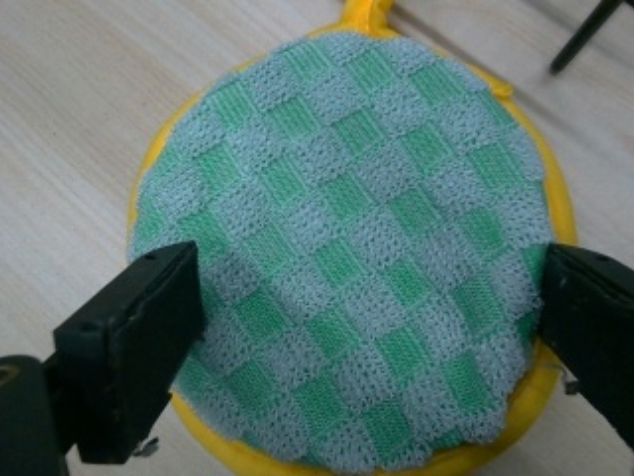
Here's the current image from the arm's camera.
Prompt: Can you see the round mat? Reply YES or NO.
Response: YES

